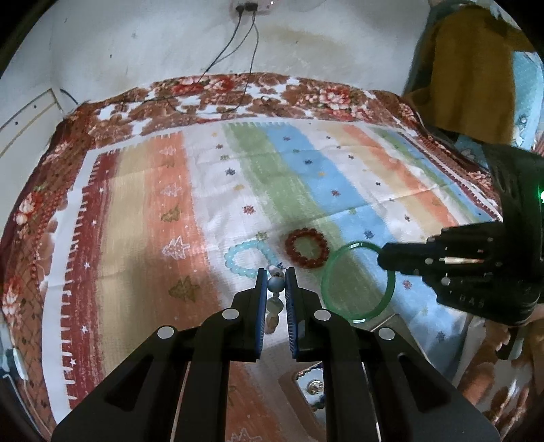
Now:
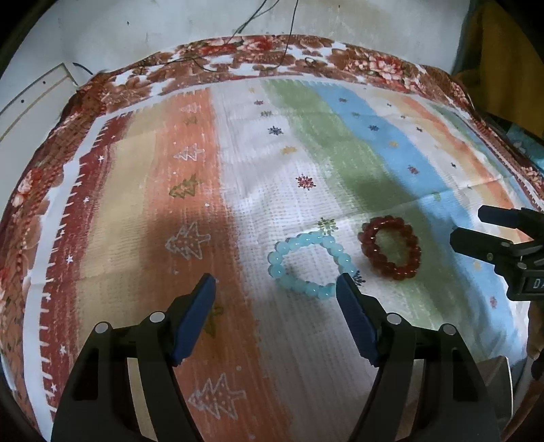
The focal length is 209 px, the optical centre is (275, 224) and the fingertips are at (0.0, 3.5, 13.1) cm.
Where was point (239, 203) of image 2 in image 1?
[206, 224]
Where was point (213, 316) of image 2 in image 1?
[194, 289]
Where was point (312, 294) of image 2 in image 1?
[251, 276]
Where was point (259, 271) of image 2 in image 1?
[220, 264]
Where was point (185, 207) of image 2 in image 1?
[172, 228]
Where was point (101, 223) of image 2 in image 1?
[110, 239]
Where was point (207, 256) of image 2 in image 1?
[188, 257]
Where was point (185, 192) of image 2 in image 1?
[171, 218]
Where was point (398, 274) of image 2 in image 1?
[309, 264]
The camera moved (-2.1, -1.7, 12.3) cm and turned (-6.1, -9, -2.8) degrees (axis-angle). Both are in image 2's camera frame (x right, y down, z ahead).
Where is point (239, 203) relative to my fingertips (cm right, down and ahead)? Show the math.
In image 1: (206, 224)
Lens distortion: small
Corrected for the turn = (206, 224) rotated by (6.1, 9, 2.8) degrees = (241, 200)
Shift in y = 200 − 203 = -3 px, too small to triangulate
Depth ≈ 20.6 cm
Right of the camera = (x − centre x) × depth / focal length = (239 − 275) × 20.6 / 209 = -3.5 cm
Down from the camera = (y − centre y) × depth / focal length = (203 − 224) × 20.6 / 209 = -2.1 cm
From the fingertips = (right, down, depth) − fingertips = (-3.5, -2.1, 20.6) − (0.0, 3.5, 13.1) = (-3.5, -5.6, 7.5) cm
Would the fingertips close on that exact spot? no
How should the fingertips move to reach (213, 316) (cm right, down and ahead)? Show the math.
In image 1: (194, 289)
Lens distortion: noticeable, but triangulation still works here
Corrected for the turn = (194, 289) rotated by (6.1, 9, 2.8) degrees = (229, 260)
Shift in y = 260 − 316 = -56 px
Pixels from centre = 260 − 224 = 36 px
Depth = (focal length × move down − pixels from centre × move ahead) / shift = (209 × (-1.7) − 36 × 12.3) / (-56) = (-355.3 − 442.8) / (-56) = -798.1 / (-56) = 14.3 cm
Right of the camera ≈ -4.7 cm
Down from the camera ≈ 6.9 cm
From the fingertips = (right, down, depth) − fingertips = (-4.7, 6.9, 14.3) − (0.0, 3.5, 13.1) = (-4.7, 3.4, 1.2) cm
Would the fingertips close on that exact spot? no
